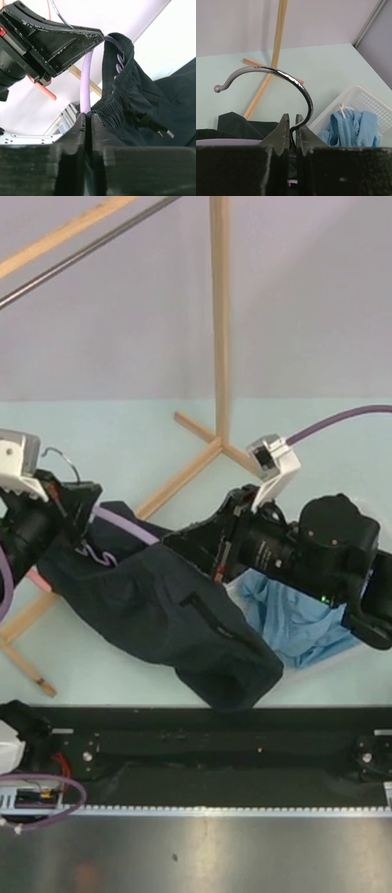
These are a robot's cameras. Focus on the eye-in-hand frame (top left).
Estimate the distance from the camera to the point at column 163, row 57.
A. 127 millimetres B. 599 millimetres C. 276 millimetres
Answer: B
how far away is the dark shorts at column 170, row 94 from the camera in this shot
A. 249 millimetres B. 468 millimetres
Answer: B
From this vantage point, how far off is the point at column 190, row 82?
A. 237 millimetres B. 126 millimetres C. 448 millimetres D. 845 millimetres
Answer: C
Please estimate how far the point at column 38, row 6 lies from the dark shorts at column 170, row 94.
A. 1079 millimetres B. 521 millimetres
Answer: B
